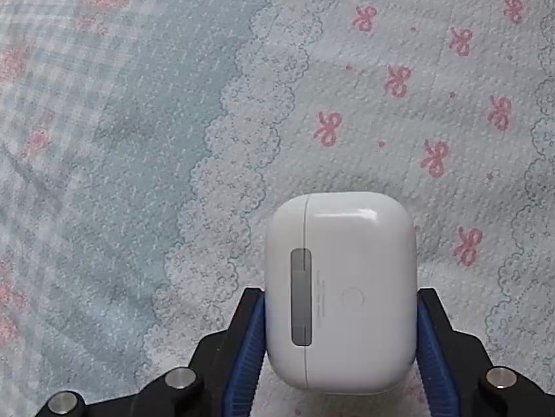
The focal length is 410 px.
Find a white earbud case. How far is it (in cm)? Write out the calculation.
Pixel: (341, 292)
Edges: (338, 192), (345, 394)
Span in the image = sqrt((345 - 338)**2 + (394 - 192)**2) = 202 px
Actual span ~ 5.4 cm
Depth = focal length * actual span / span in the image = 410 * 5.4 / 202 = 11.0 cm
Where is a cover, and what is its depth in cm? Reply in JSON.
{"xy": [402, 10], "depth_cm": 18.5}
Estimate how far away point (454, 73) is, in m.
0.175
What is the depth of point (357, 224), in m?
0.106
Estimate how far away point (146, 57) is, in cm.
19.7
